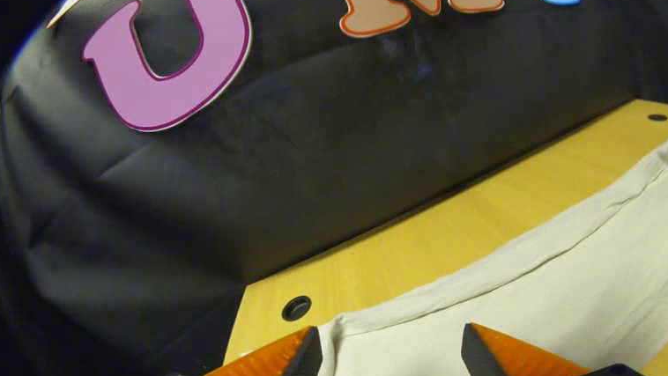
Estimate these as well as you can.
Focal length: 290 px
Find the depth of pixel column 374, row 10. Around 33.3 cm.
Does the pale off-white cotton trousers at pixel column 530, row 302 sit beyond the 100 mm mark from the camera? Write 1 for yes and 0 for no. 1
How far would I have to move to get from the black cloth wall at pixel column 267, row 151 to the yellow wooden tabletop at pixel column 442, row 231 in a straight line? Around 28.8 cm.
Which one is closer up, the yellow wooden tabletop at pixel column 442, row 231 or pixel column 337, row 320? Pixel column 337, row 320.
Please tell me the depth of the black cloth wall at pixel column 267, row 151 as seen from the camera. Around 40.2 cm.
